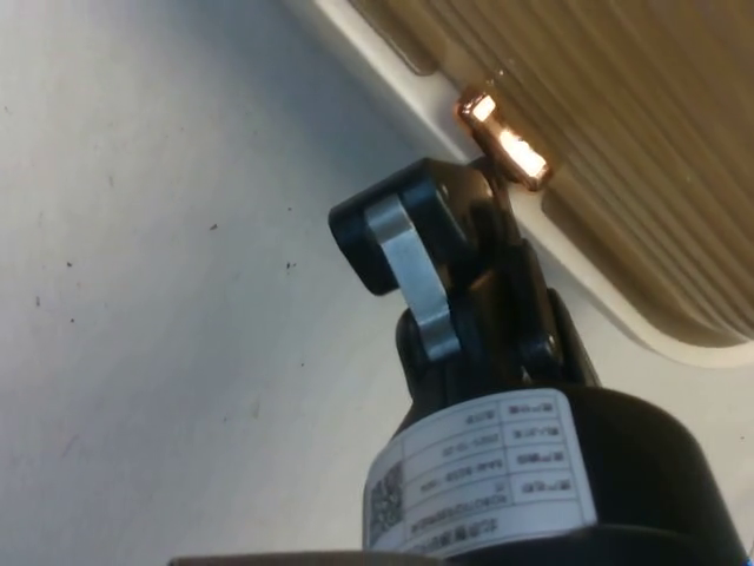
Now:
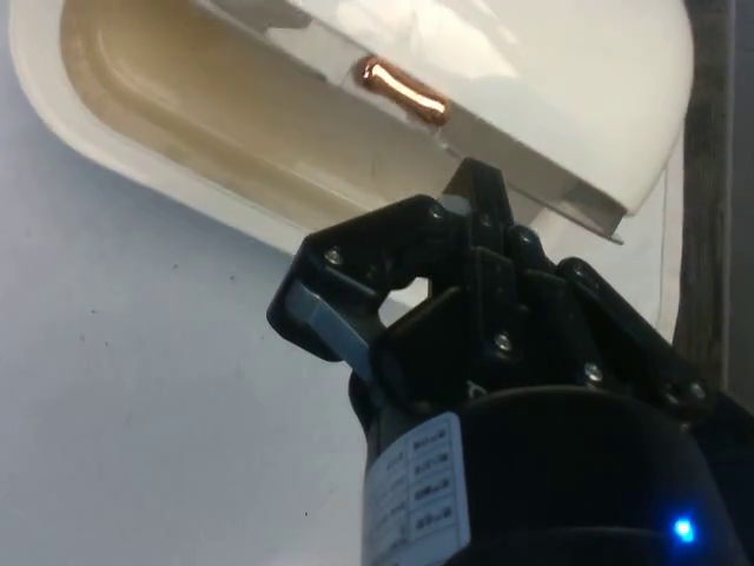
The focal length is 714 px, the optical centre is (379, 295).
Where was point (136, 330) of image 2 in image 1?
[134, 302]
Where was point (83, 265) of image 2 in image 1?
[87, 178]
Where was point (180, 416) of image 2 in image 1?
[156, 454]
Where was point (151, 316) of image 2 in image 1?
[164, 286]
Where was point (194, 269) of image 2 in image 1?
[251, 231]
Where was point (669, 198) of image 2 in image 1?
out of view
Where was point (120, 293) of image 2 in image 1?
[130, 237]
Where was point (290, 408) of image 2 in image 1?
[317, 476]
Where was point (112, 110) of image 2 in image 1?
out of view
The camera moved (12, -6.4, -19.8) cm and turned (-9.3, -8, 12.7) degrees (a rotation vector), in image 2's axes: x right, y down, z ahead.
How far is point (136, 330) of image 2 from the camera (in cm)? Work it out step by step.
In image 1: (134, 302)
Lens distortion: small
With the camera's turn undone = (134, 302) rotated by (9.3, 8, -12.7) degrees = (234, 229)
Shift in y = 229 − 330 = -101 px
Pixels from centre = 229 − 295 = -66 px
Depth = (focal length × move down − pixels from centre × move ahead) ÷ shift = (714 × (-6.4) − (-66) × (-19.8)) ÷ (-101) = (-4569.6 − 1306.8) ÷ (-101) = -5876.4 ÷ (-101) = 58.2 cm
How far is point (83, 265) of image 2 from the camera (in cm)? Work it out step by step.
In image 1: (87, 178)
Lens distortion: small
With the camera's turn undone = (87, 178) rotated by (9.3, 8, -12.7) degrees = (159, 121)
Shift in y = 121 − 265 = -144 px
Pixels from centre = 121 − 295 = -174 px
Depth = (focal length × move down − pixels from centre × move ahead) ÷ shift = (714 × (-6.4) − (-174) × (-19.8)) ÷ (-144) = (-4569.6 − 3445.2) ÷ (-144) = -8014.8 ÷ (-144) = 55.7 cm
